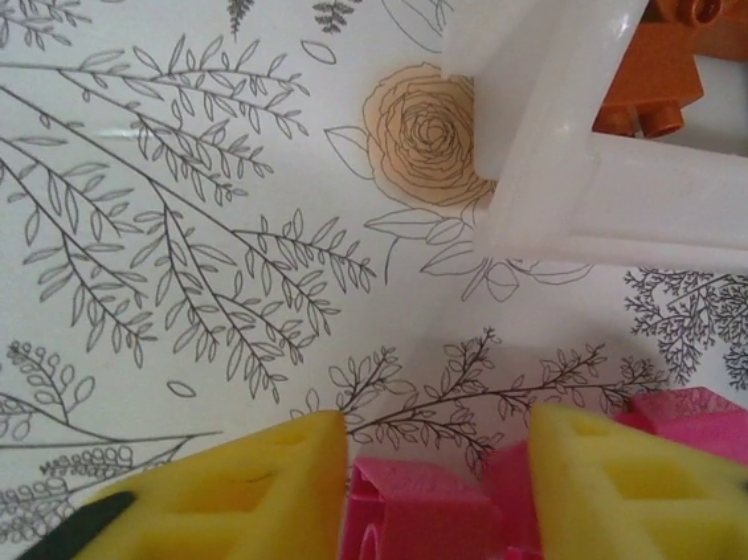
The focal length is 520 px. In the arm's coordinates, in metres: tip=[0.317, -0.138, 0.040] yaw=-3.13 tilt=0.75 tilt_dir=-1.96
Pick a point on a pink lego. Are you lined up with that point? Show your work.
Pink lego: pixel (424, 509)
Where the gripper would land if lowered vertically: (398, 419)
Error right in the image ≈ -0.005 m, ignoring height (the point only appears right of the landing spot because of the viewpoint)
Error up in the image ≈ -0.011 m
Image right, in the arm's axes = (cos(yaw), sin(yaw)) = (cos(-3.13), sin(-3.13)) = (-1.000, -0.012)
Image up, in the arm's axes = (-sin(yaw), cos(yaw)) = (0.012, -1.000)
Move = error right × image right + error up × image up = -0.005 × (-1.000, -0.012) + (-0.011) × (0.012, -1.000) = (0.005, 0.011) m
Goal = tip + move = (0.317, -0.138) + (0.005, 0.011) = (0.322, -0.127) m
Length of the move = √(0.005² + 0.011²) = 0.012 m
Lined up (within 0.02 m)? 0.012 < 0.02, so yes
